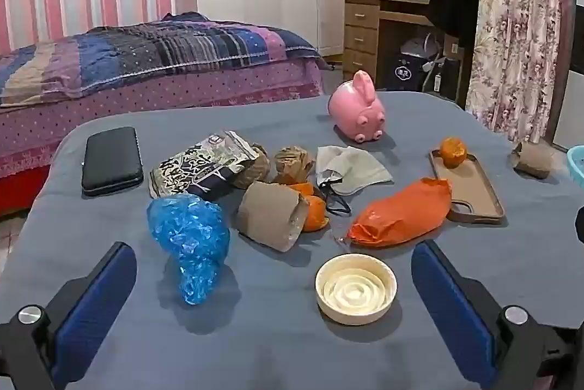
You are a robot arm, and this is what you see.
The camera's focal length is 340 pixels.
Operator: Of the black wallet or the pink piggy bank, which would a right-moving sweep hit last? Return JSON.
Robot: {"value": "the pink piggy bank"}
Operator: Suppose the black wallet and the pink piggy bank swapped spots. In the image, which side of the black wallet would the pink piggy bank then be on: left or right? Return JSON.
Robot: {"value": "left"}
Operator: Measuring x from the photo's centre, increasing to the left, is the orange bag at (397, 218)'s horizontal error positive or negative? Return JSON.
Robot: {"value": "negative"}
